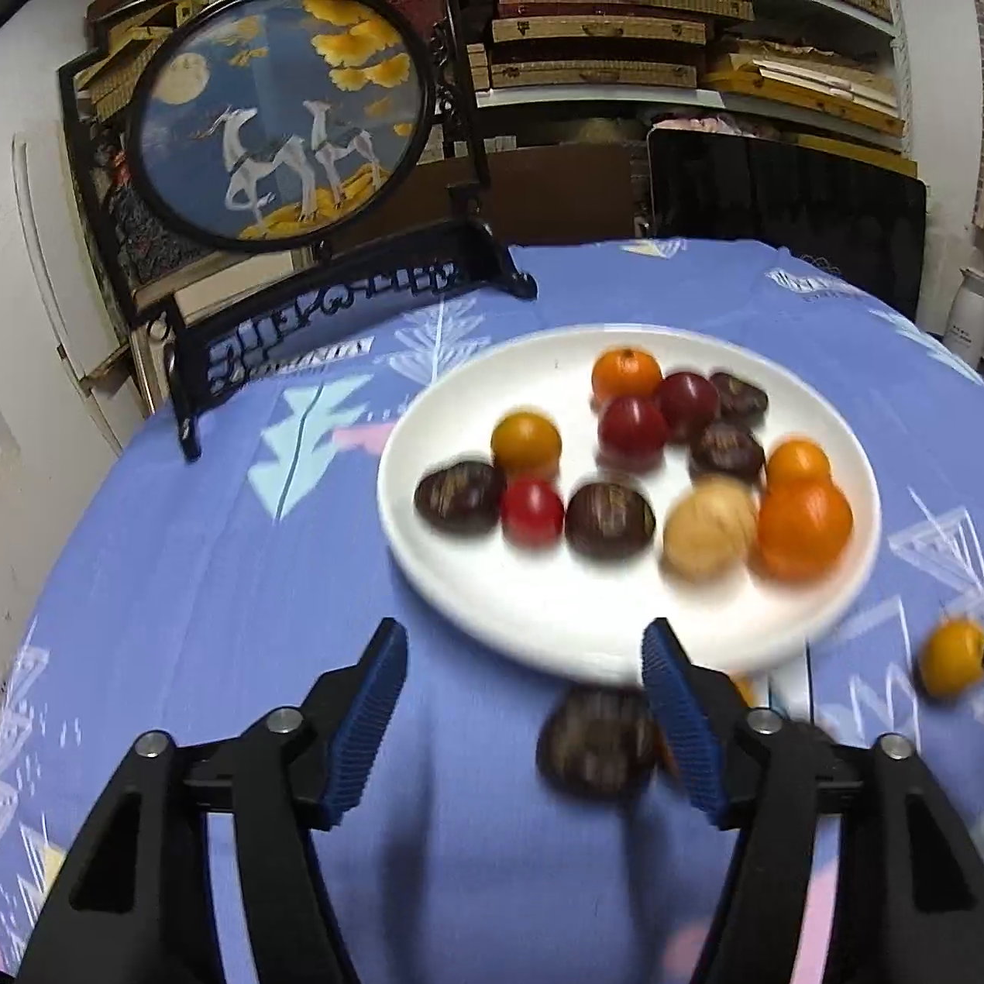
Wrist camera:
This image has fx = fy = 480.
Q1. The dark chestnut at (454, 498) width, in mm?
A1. Probably around 39 millimeters.

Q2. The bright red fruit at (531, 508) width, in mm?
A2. Probably around 28 millimeters.

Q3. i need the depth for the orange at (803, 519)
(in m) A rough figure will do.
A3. Looks like 0.17 meters.

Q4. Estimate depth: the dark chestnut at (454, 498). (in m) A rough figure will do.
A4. 0.21 meters.

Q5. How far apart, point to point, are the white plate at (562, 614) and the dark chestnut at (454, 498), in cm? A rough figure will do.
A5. 7 centimeters

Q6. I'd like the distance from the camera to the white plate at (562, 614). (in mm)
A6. It's roughly 191 millimeters from the lens.

